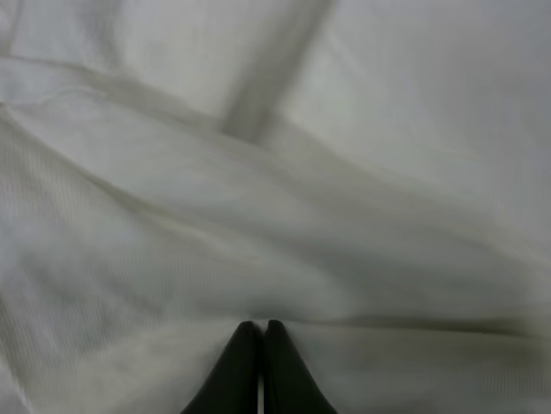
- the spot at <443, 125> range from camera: 10.9 centimetres
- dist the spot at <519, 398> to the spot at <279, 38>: 11.9 centimetres
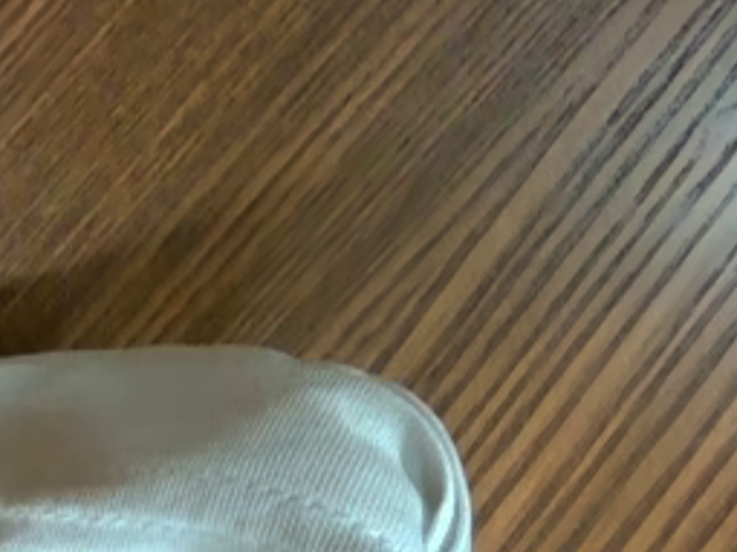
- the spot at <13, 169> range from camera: 14.4 centimetres
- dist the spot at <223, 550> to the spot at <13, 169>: 6.5 centimetres
